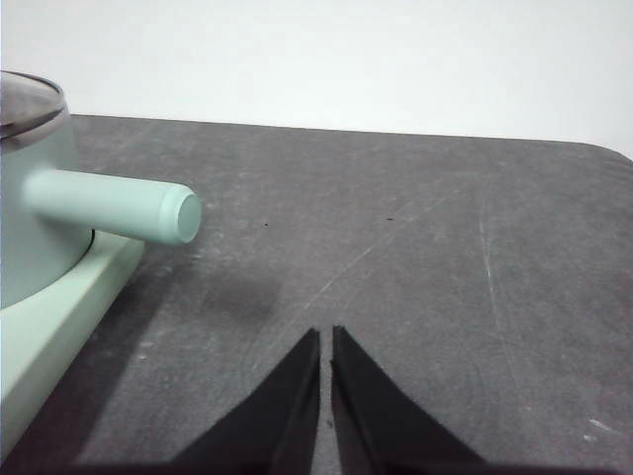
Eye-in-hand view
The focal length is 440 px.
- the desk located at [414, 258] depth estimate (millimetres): 402
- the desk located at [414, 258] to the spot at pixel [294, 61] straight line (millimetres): 405
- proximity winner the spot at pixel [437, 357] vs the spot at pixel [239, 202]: spot at pixel [437, 357]
